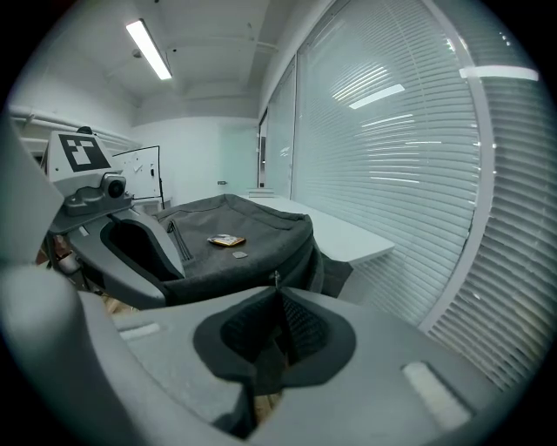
The distance between the camera and the spot at <171, 203> comes out to 2533 millimeters.
Comparing how far the spot at <367, 233> and the spot at <240, 103> are from the camera, the nearer is the spot at <367, 233>.
The range from the camera to the spot at <335, 254> is 280 millimeters.
